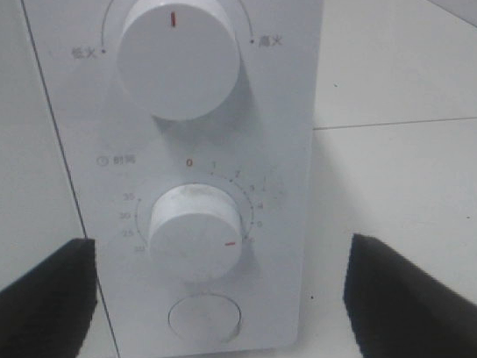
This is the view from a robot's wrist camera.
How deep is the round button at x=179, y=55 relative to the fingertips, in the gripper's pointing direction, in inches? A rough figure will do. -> Looking down the gripper's axis, the fingertips are behind the round button at x=179, y=55 by 1 inch.
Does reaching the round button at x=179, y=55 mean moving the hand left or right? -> To grasp the round button at x=179, y=55, the jaws have to slide left.
